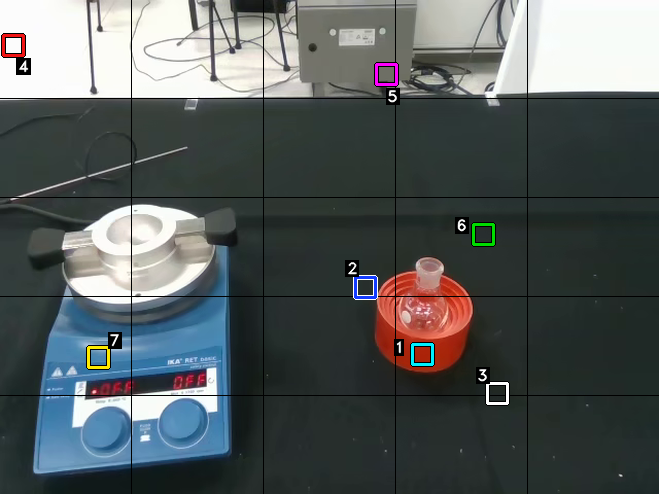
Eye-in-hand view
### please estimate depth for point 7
56.8 centimetres

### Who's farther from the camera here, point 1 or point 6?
point 6

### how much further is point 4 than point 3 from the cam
223.8 centimetres

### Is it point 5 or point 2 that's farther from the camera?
point 5

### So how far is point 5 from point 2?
183.0 centimetres

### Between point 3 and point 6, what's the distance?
24.1 centimetres

